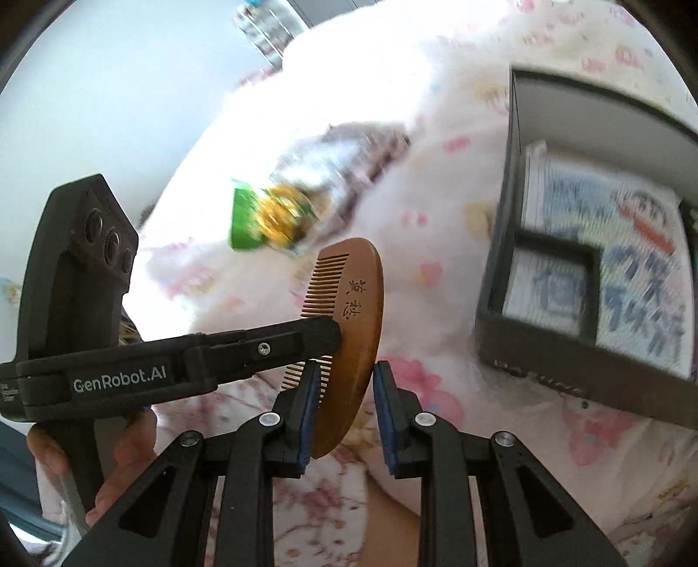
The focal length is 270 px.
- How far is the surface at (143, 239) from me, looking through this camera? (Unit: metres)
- 0.58m.
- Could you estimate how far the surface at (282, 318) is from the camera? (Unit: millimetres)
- Roughly 255mm.
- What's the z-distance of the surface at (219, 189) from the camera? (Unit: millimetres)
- 437mm.
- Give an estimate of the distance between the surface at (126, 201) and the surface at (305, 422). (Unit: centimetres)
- About 207cm.
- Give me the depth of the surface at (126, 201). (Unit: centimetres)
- The surface at (126, 201) sits about 131cm away.
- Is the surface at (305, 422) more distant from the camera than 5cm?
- Yes
